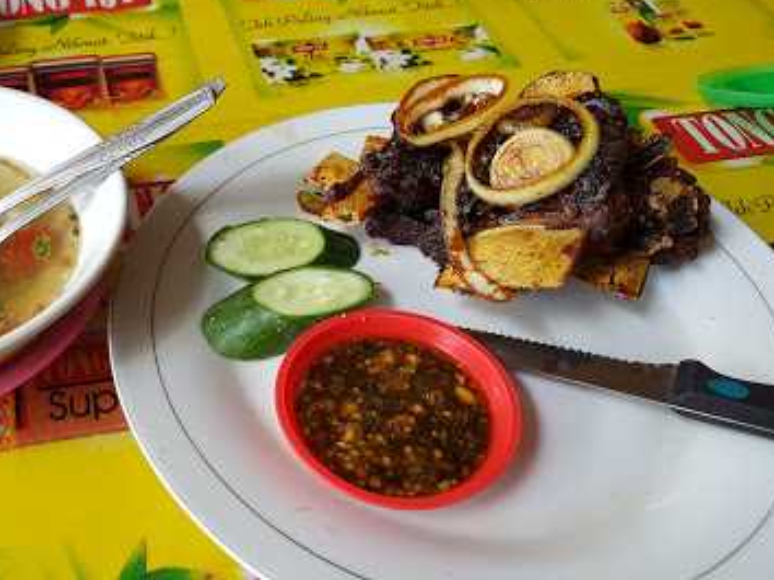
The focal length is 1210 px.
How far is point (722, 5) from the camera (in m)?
0.59
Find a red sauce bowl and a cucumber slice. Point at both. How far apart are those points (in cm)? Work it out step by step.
Red sauce bowl: at (434, 342), depth ≈ 41.7 cm
Cucumber slice: at (280, 309), depth ≈ 42.1 cm
Gap in the image plane ≈ 5.4 cm
Depth gap = 42.1 - 41.7 = 0.4 cm
Straight-line distance = √(gap in the image plane² + depth gap²) = √(5.4² + 0.4²) = 5.4 cm
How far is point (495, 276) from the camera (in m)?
0.42
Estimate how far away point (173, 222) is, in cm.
45.6
